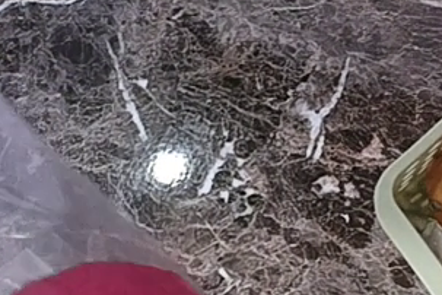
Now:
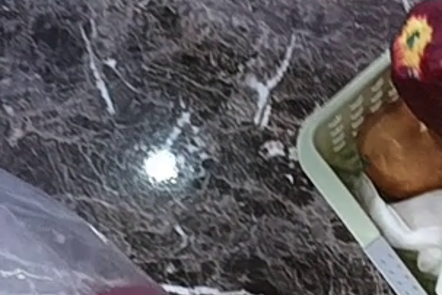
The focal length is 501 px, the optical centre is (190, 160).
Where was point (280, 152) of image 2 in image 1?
[335, 189]
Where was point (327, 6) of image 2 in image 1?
[383, 25]
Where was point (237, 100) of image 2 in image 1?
[286, 129]
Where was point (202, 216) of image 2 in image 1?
[248, 258]
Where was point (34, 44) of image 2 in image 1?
[53, 59]
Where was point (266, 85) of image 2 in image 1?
[318, 113]
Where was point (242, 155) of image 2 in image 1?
[293, 191]
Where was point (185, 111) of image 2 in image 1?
[228, 140]
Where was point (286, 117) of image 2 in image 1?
[341, 150]
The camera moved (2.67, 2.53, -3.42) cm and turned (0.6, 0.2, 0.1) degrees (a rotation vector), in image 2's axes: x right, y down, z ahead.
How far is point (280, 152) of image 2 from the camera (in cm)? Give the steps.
Match in image 1: (335, 189)
Lens distortion: too large to triangulate
Depth by eye ≈ 32.5 cm
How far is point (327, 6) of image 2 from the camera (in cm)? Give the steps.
Match in image 1: (383, 25)
Lens distortion: too large to triangulate
Depth by eye ≈ 33.6 cm
